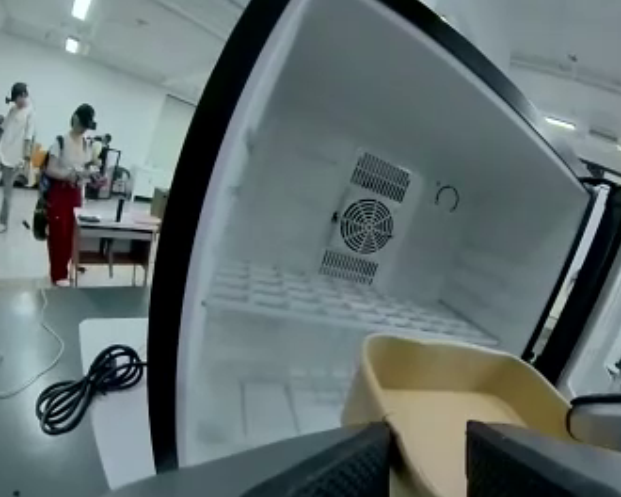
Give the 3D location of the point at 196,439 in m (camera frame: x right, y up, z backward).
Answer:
(-0.133, -0.190, -0.274)

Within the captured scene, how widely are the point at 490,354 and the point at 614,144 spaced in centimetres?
652.2

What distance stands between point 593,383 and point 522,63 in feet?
19.52

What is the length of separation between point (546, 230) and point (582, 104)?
5.93m

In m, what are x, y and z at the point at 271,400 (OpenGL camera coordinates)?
(-0.062, -0.197, -0.365)

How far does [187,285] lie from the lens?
0.617ft

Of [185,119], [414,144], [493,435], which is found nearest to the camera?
[493,435]

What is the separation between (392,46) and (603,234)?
31.7cm

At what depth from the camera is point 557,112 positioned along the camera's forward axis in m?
3.79

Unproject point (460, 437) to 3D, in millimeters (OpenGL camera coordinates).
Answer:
(77, -109, -124)

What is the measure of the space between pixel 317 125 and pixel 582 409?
1.339ft

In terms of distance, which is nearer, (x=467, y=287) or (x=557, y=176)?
(x=557, y=176)

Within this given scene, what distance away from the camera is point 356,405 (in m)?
0.12

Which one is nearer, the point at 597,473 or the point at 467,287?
the point at 597,473

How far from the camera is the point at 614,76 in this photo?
8.089 ft

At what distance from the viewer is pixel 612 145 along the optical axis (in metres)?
3.23

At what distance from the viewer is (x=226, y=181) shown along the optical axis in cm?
18.4

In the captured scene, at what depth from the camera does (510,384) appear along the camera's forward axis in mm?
156

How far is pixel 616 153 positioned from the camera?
3.19 m

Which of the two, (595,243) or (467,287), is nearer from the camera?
(595,243)

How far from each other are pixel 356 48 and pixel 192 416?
0.33 m

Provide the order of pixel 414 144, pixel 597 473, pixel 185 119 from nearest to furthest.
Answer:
pixel 597 473, pixel 414 144, pixel 185 119

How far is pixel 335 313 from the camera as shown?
27.8 cm
